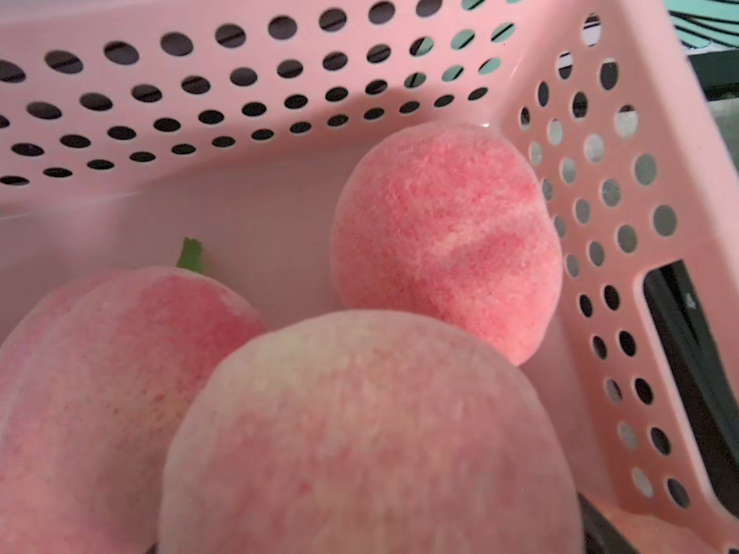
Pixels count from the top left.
### My fingers vs the basket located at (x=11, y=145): how far apart, left to right? I need it in cm. Answer in JSON. Count left as positive.
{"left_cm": 11.8}

### I need the offset from my fingertips to the peach located at (x=370, y=510) along my own left/right, up/down and forward/back axes. I need it in cm. Answer in JSON. Positive means left and down and forward.
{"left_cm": 0.2, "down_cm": -3.3, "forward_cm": -2.3}

### How far is the basket beyond where the jaws currently end, along the gripper axis? I need it in cm. Answer in JSON.
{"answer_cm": 7.5}

